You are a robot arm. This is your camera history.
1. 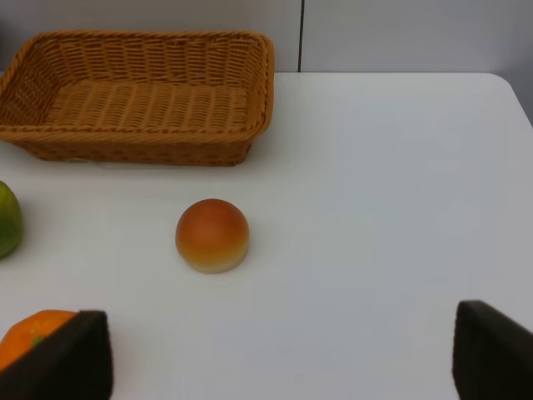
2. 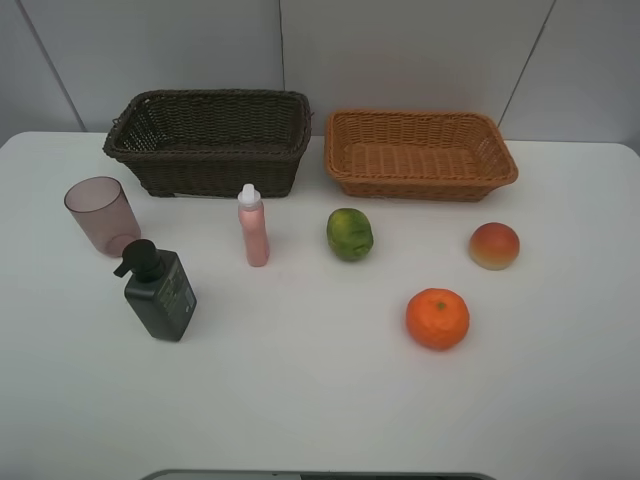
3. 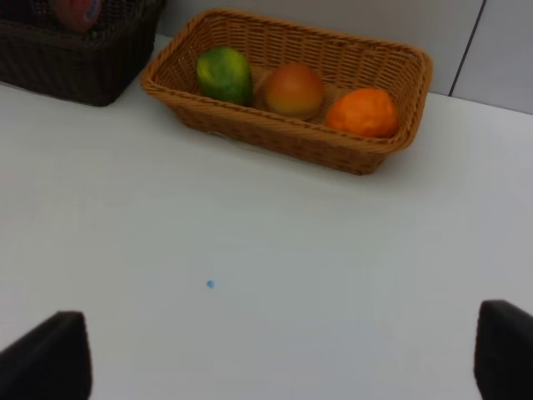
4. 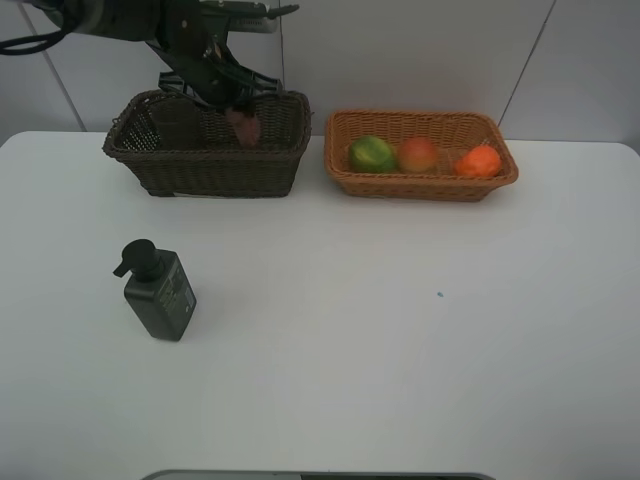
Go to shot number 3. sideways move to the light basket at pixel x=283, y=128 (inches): 0.9 to the right
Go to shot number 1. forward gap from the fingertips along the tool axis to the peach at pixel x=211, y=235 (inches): 10.4
